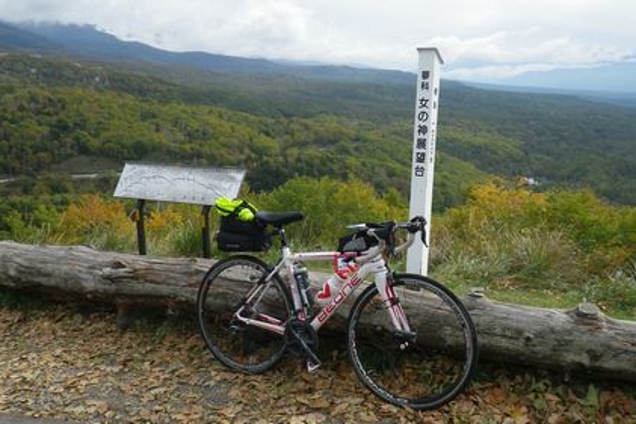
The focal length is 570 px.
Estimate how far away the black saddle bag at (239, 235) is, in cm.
364.3
